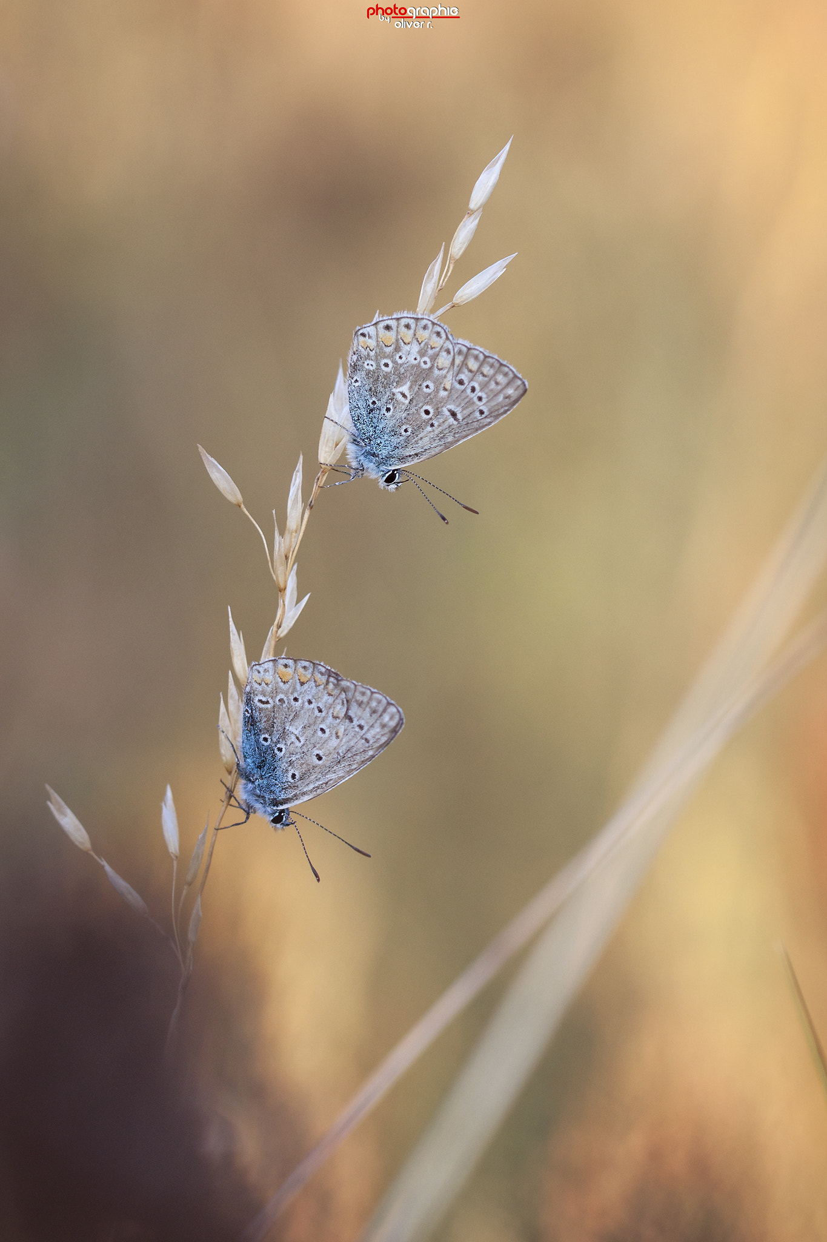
From this vantage point, how far off is the butterfly at (419, 395) in m? Leave out the unit.

0.081

Can you tell if the spot at pixel (45, 230) is more than 0.07 m away from the camera? True or false?

True.

Looking at this photo, what's the depth of the lower butterfly at (308, 735) in m? Leave out the unit.

0.076

Along the viewing direction, how far away is the dried seed pod at (170, 823) in m? Leave out the unit.

0.086

